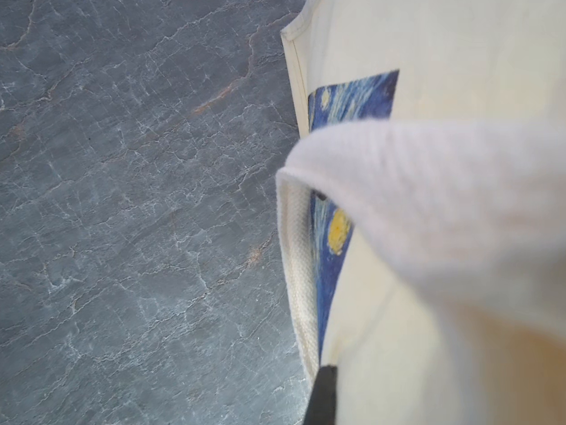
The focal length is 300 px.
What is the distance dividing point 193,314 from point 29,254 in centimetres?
18.4

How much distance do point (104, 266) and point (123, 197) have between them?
0.07m

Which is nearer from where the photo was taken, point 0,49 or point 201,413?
point 201,413

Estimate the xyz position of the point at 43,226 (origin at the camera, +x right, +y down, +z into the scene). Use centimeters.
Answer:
(-25.5, 1.4, 37.3)

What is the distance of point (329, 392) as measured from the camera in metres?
0.07

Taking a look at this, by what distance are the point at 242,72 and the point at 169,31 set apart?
0.09m

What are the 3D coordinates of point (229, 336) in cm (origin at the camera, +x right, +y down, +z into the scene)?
(-5.7, 13.0, 35.3)

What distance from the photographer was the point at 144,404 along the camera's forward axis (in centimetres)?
35.6

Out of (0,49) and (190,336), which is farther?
(0,49)

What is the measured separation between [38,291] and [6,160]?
13.9 cm

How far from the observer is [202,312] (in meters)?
0.36

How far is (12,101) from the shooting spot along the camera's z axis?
1.254 ft

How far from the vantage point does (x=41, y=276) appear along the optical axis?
0.37 m

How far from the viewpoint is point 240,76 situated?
0.37 m

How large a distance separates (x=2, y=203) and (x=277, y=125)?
0.30 m

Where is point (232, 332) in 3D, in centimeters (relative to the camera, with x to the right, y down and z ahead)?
(-5.3, 12.5, 35.3)

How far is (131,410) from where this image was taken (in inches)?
14.03

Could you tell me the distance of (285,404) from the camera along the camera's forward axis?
1.131ft

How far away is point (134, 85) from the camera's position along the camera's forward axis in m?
0.37

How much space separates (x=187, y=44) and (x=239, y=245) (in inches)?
8.89

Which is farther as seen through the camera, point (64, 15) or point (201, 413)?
point (64, 15)
